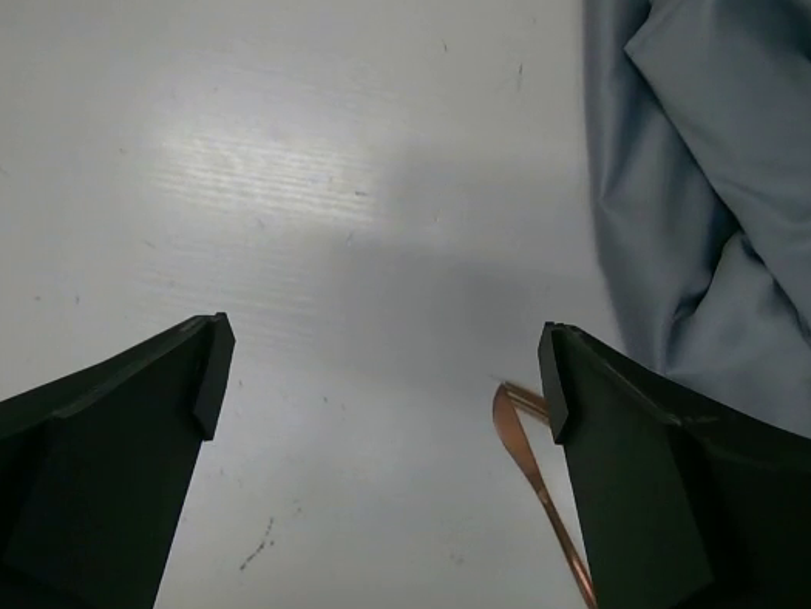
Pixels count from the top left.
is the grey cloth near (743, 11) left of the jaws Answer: No
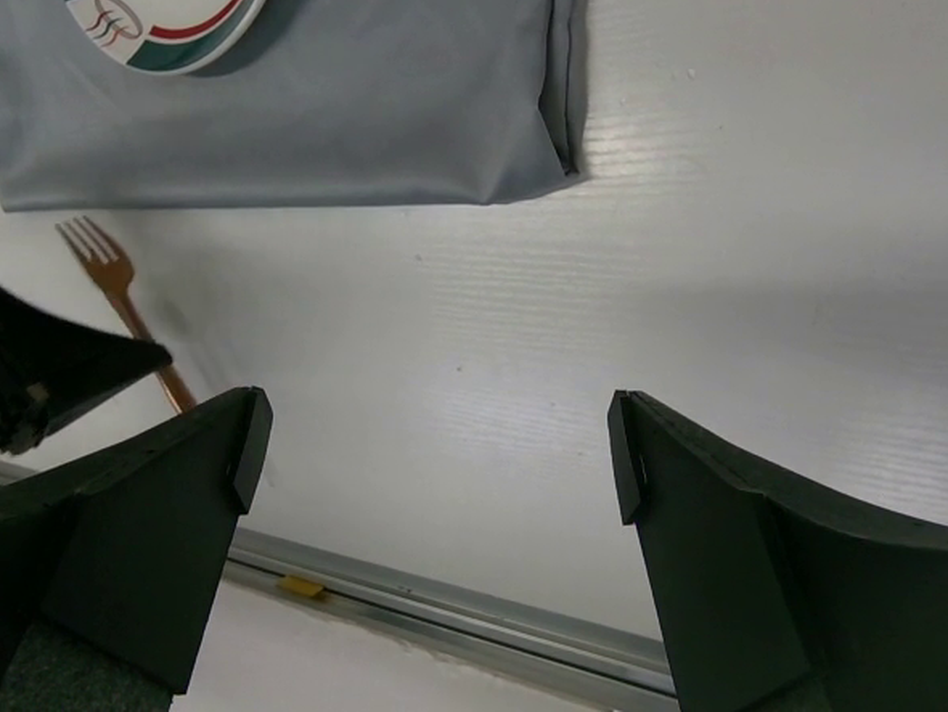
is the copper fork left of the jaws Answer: Yes
